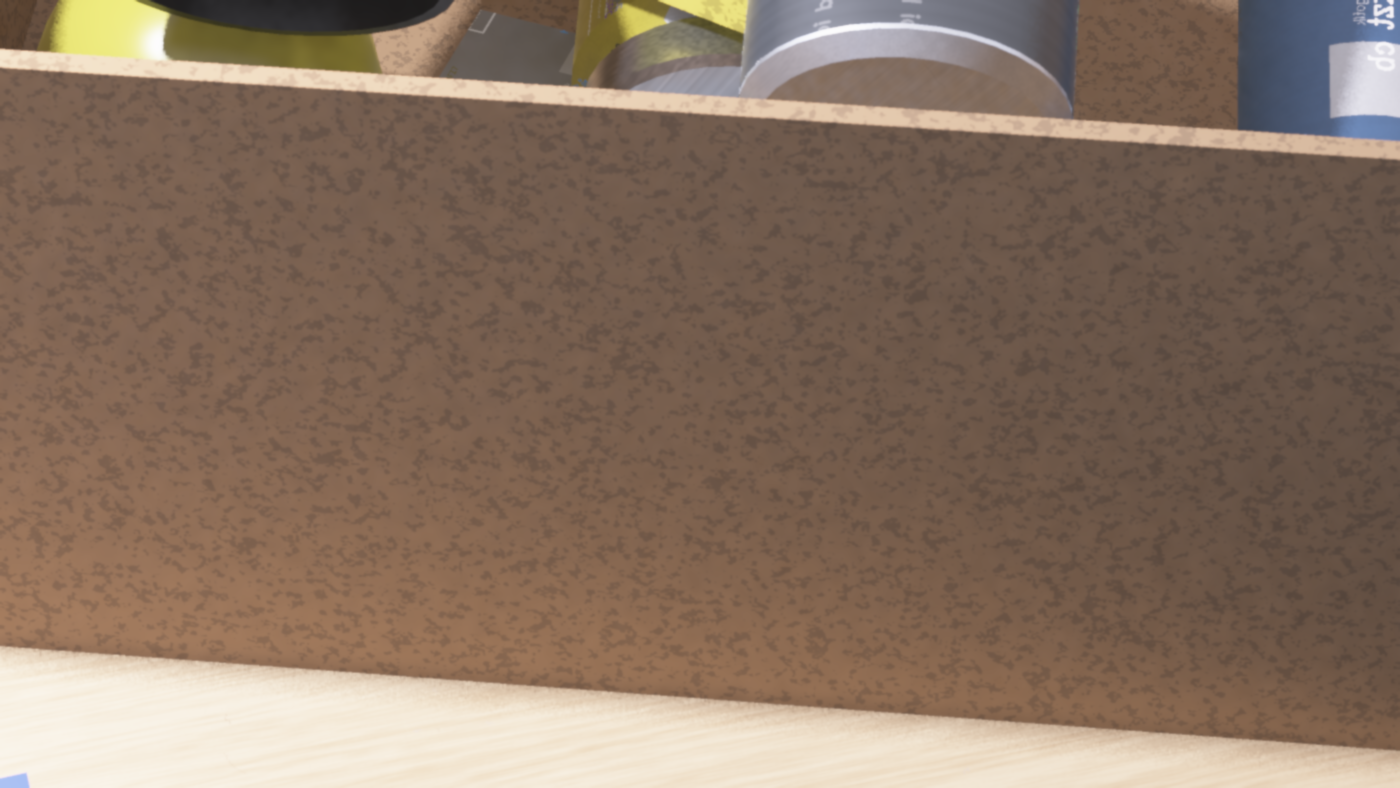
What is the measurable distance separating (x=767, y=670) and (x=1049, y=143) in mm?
165

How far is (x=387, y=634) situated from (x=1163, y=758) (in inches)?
6.57

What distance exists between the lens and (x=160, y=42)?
0.883m

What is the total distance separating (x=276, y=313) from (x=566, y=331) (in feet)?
0.187

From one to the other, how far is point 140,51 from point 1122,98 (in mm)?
249

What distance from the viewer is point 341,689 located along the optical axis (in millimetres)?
857

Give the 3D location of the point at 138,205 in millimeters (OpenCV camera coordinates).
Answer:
(-107, -36, 763)

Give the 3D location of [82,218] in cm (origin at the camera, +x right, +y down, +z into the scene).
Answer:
(-11.9, -3.4, 76.7)

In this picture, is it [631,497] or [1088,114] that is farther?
[1088,114]

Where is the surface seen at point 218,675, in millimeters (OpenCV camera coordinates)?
(-104, 61, 859)

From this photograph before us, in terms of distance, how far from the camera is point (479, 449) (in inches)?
31.66

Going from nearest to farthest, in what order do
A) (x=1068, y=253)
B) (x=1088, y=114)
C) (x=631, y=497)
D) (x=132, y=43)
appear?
1. (x=1068, y=253)
2. (x=631, y=497)
3. (x=132, y=43)
4. (x=1088, y=114)

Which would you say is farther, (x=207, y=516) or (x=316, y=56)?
(x=316, y=56)

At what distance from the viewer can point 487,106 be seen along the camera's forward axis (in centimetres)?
73.6

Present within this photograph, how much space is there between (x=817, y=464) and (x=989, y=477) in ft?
0.113

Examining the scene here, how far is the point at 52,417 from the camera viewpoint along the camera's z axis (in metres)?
0.809

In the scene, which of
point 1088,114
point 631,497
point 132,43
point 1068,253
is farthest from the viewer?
point 1088,114

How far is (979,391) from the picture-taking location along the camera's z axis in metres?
0.779

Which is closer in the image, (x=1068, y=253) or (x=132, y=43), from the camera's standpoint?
(x=1068, y=253)

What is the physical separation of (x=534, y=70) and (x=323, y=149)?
23.2 cm

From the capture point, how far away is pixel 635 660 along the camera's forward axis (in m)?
0.848

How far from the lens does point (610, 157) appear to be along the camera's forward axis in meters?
0.742

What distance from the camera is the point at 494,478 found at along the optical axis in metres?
0.810
